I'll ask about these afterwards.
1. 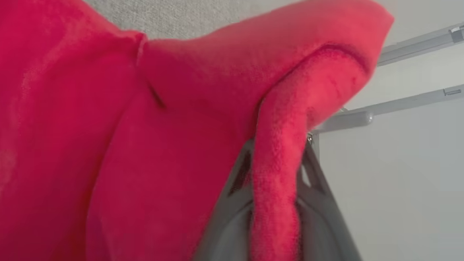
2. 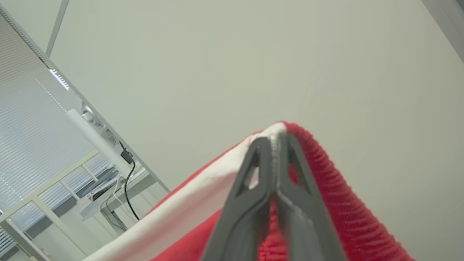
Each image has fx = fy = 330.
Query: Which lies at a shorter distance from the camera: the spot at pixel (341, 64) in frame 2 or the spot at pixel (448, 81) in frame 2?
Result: The spot at pixel (448, 81) in frame 2
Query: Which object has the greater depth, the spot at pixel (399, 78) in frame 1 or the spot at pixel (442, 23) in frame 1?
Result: The spot at pixel (399, 78) in frame 1
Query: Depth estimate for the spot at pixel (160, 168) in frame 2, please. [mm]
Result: 1069 mm
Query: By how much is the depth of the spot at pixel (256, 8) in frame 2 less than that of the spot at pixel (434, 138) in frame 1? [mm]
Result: 118 mm
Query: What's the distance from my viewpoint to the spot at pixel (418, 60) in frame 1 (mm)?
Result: 734 mm
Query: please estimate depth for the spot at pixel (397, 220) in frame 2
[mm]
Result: 657 mm
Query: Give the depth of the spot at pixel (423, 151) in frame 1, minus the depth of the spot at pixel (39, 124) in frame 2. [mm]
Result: -1868 mm
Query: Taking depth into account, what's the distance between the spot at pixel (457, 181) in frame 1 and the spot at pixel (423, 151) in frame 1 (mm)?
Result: 94 mm
